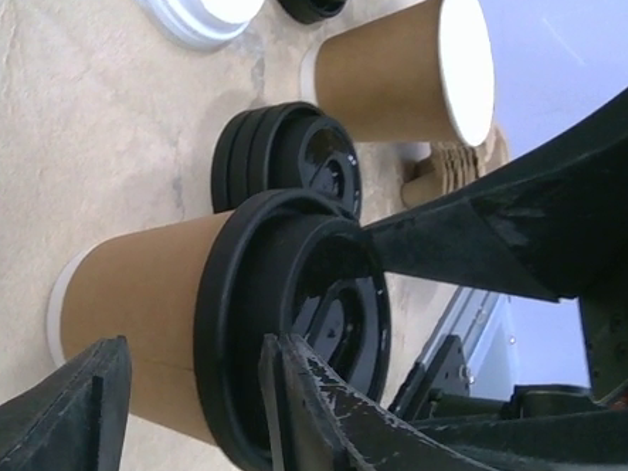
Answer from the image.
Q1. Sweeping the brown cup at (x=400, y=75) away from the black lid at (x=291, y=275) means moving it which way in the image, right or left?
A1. right

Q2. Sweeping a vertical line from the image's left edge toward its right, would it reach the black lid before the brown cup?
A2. yes

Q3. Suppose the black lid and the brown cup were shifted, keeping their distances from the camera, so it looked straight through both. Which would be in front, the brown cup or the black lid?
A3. the black lid

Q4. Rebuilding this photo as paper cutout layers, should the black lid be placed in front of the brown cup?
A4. yes

